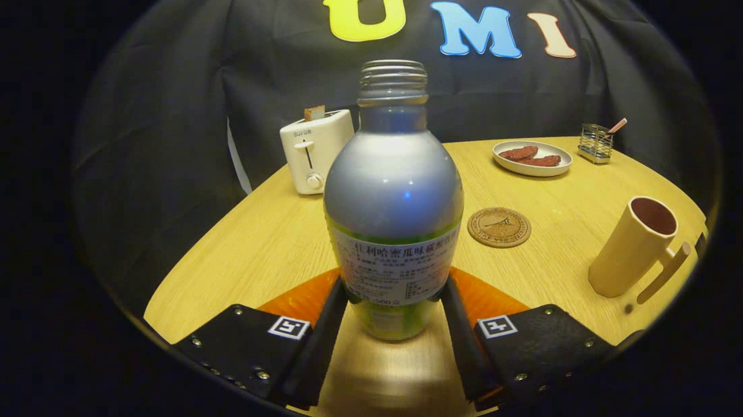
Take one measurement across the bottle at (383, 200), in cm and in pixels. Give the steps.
Real size ≈ 5.7 cm
Opposite edges: (324, 200), (462, 200)
Apparent size = 462 − 324 = 138 px
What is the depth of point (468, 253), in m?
0.24
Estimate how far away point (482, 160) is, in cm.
50.1
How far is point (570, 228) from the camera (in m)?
0.24
